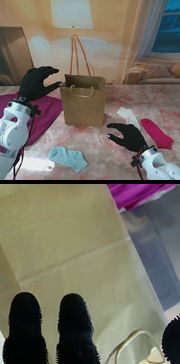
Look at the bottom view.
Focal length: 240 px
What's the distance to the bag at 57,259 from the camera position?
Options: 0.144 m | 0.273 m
0.273 m
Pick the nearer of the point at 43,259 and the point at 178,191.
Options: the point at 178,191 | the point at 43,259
the point at 43,259
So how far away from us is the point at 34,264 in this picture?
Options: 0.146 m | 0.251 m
0.251 m
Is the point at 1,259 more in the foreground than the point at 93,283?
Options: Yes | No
Yes
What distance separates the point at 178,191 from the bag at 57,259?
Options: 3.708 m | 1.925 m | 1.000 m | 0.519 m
1.000 m
